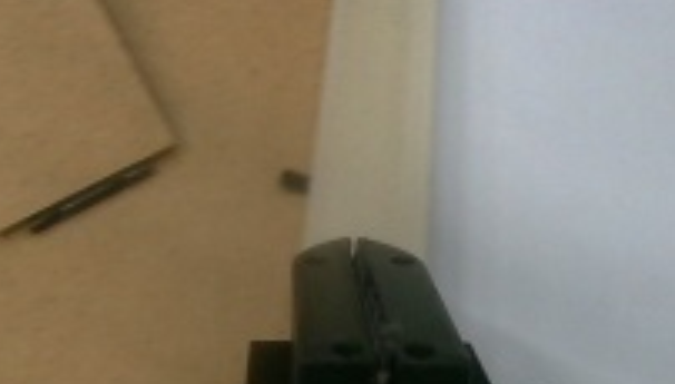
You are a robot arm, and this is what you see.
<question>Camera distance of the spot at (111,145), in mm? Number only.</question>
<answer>145</answer>
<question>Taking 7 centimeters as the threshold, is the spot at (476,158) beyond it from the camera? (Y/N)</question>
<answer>Y.</answer>
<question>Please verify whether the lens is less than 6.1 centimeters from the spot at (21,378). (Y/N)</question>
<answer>N.</answer>
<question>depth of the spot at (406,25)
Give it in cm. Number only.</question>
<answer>18.4</answer>
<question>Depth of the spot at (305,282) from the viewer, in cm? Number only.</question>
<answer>9.2</answer>
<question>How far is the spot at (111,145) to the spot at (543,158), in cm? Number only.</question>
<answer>9.4</answer>
